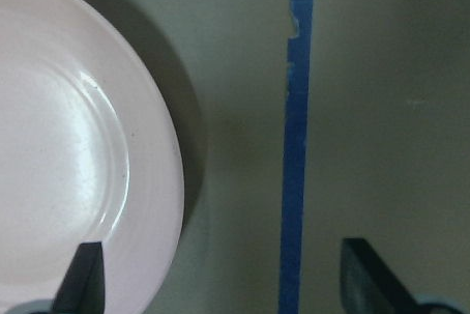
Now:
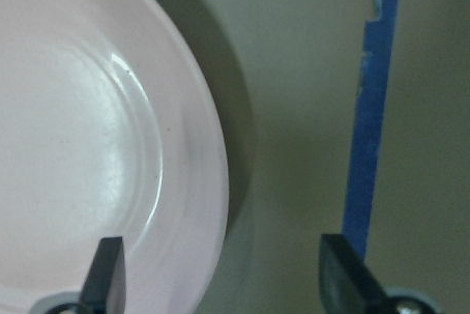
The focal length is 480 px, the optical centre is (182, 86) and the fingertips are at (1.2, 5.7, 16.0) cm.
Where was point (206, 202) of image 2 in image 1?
[167, 193]
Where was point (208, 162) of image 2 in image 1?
[167, 161]
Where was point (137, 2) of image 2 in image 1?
[101, 30]
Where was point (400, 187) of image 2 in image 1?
[325, 170]
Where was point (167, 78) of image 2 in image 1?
[129, 91]
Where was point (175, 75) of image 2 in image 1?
[135, 88]
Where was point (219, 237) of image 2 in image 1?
[178, 224]
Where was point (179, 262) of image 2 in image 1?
[146, 247]
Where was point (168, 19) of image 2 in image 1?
[127, 44]
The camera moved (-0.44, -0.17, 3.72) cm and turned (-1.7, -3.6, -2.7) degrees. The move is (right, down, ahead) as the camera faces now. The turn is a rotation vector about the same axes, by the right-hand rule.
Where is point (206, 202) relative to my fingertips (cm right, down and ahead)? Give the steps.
Same point in image 1: (167, 193)
Lens distortion: small
Without the rotation = (167, 193) rotated by (1.7, 3.6, 2.7) degrees = (193, 178)
Disparity in y = 178 - 202 = -24 px
Pixels from centre = 178 - 86 = 92 px
Depth = (focal length × move down - pixels from centre × move ahead) / disparity = (480 × (-0.17) - 92 × 3.72) / (-24) = (-81.6 - 342.24) / (-24) = -423.84 / (-24) = 17.7 cm
Right of the camera = (x - centre x) × depth / focal length = (206 - 182) × 17.7 / 480 = 0.9 cm
Down from the camera = (y - centre y) × depth / focal length = (202 - 86) × 17.7 / 480 = 4.3 cm
From the fingertips = (right, down, depth) - fingertips = (0.9, 4.3, 17.7) - (1.2, 5.7, 16.0) = (-0.3, -1.4, 1.7) cm
Is that point where the fingertips would close? no
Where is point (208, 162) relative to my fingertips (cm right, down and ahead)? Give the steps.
Same point in image 1: (167, 161)
Lens distortion: small
Without the rotation = (167, 161) rotated by (1.7, 3.6, 2.7) degrees = (194, 146)
Disparity in y = 146 - 162 = -16 px
Pixels from centre = 146 - 86 = 60 px
Depth = (focal length × move down - pixels from centre × move ahead) / disparity = (480 × (-0.17) - 60 × 3.72) / (-16) = (-81.6 - 223.2) / (-16) = -304.8 / (-16) = 19.1 cm
Right of the camera = (x - centre x) × depth / focal length = (208 - 182) × 19.1 / 480 = 1.0 cm
Down from the camera = (y - centre y) × depth / focal length = (162 - 86) × 19.1 / 480 = 3.0 cm
From the fingertips = (right, down, depth) - fingertips = (1.0, 3.0, 19.1) - (1.2, 5.7, 16.0) = (-0.2, -2.7, 3.1) cm
Is that point where the fingertips would close? no
